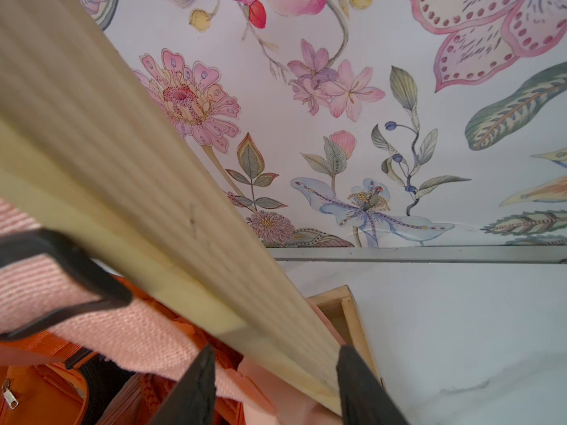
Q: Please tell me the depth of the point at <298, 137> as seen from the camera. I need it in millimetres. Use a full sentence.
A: Seen from the camera, the point at <298, 137> lies at a depth of 348 mm.
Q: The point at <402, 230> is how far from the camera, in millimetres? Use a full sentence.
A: The point at <402, 230> appears at a camera distance of 427 mm.
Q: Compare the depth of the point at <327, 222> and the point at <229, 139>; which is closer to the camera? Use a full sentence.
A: In the comparison between the point at <327, 222> and the point at <229, 139>, the closer to the camera is the point at <229, 139>.
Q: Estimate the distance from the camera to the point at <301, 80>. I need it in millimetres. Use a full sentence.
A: The point at <301, 80> lies at roughly 289 mm from the camera.
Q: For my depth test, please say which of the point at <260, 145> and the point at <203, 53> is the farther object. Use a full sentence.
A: Out of the point at <260, 145> and the point at <203, 53>, the one further from the camera is the point at <260, 145>.
